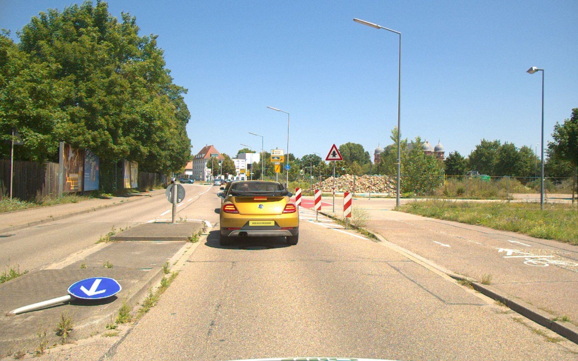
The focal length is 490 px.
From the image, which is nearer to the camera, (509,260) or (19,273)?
(19,273)

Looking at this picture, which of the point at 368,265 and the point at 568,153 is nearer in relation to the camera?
the point at 368,265

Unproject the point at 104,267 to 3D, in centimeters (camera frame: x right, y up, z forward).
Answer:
(-297, -136, 766)

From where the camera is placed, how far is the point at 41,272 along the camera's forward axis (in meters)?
7.47

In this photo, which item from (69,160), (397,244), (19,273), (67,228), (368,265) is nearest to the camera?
(19,273)

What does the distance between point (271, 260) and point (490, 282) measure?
392cm

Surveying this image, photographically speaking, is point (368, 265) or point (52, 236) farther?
point (52, 236)

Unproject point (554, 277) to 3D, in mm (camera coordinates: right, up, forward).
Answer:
(3889, -1425, 7241)

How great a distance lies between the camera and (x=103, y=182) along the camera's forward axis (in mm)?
33528

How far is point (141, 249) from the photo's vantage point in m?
10.4

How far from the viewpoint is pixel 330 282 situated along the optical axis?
7131mm

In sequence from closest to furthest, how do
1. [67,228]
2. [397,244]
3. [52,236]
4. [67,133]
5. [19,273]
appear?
[19,273]
[397,244]
[52,236]
[67,228]
[67,133]

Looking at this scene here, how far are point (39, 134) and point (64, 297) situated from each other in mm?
17740

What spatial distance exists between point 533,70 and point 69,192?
25544mm

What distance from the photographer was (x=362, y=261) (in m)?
9.04

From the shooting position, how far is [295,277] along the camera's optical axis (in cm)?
749

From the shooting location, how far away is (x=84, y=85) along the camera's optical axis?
94.5 ft

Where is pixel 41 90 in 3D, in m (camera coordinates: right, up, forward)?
(-10.83, 3.56, 20.88)

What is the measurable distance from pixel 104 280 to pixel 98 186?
96.3ft

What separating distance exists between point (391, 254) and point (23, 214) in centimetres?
1525

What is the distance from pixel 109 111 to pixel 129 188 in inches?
613

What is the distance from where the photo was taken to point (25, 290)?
6200 mm

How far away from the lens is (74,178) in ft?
91.6
